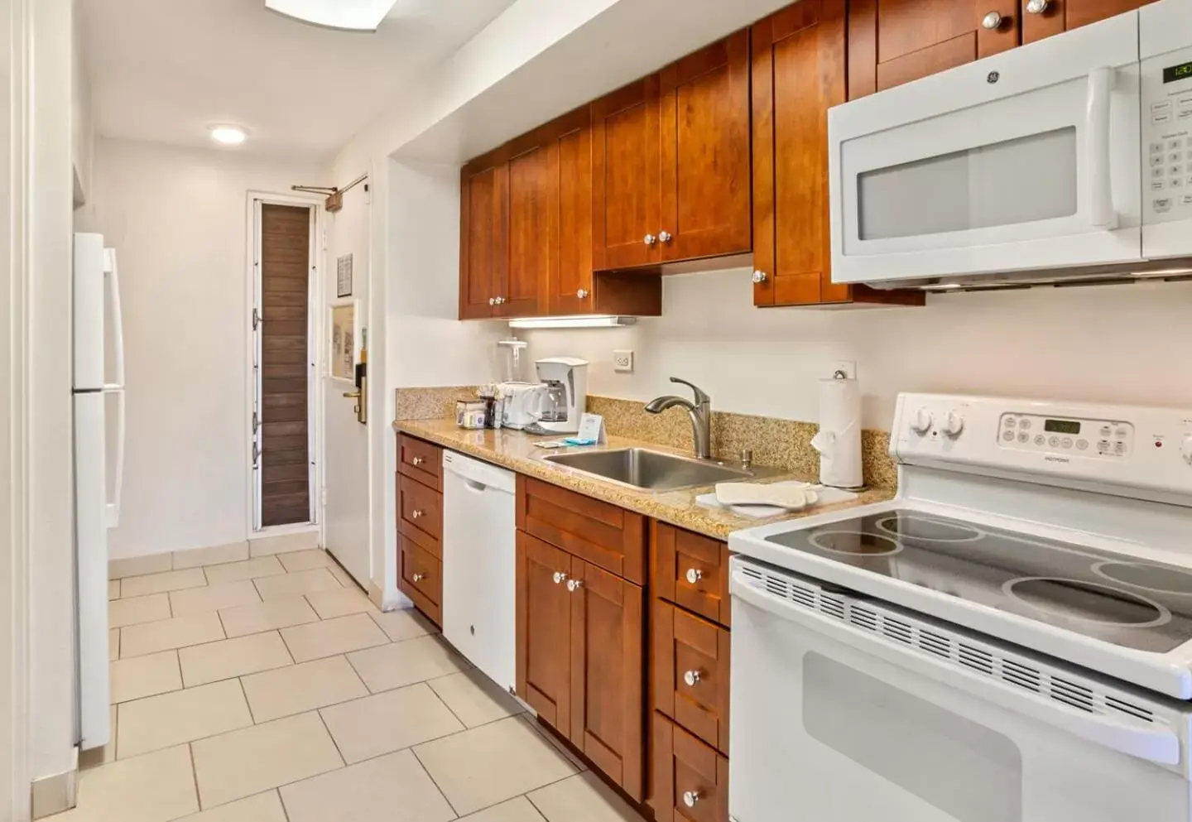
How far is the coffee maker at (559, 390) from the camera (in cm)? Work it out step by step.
Edge pixels: (561, 357), (561, 432)
True size ≈ 30.6 cm
Size in the image = 432 − 357 = 75 px
Focal length ≈ 750 px
Distance = focal length × true size / size in the image = 750 × 30.6 / 75 = 306.0 cm
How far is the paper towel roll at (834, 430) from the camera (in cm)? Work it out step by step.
Edge pixels: (837, 370), (842, 488)
True size ≈ 30.0 cm
Size in the image = √((842 − 837)² + (488 − 370)²) = 118 px
Distance = focal length × true size / size in the image = 750 × 30.0 / 118 = 190.7 cm
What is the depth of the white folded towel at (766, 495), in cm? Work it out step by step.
Edge pixels: (715, 495), (817, 495)
True size ≈ 23.7 cm
Size in the image = 817 − 715 = 102 px
Distance = focal length × true size / size in the image = 750 × 23.7 / 102 = 174.3 cm
